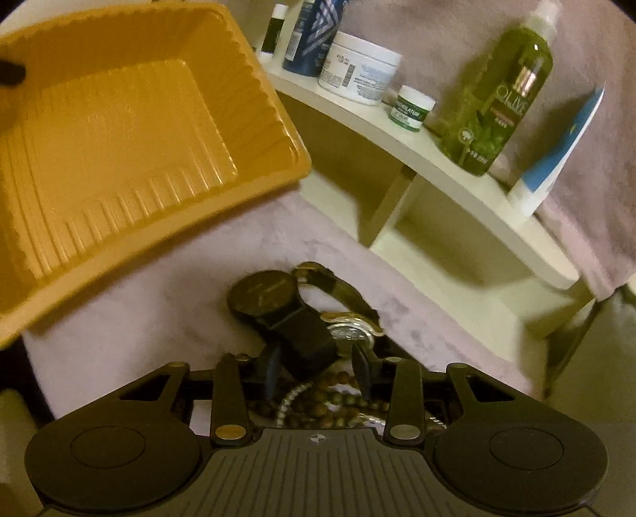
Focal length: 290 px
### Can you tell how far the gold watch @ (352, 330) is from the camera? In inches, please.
6.2

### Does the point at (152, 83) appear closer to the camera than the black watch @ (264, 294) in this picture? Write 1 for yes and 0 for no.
0

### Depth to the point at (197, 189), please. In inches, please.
8.8

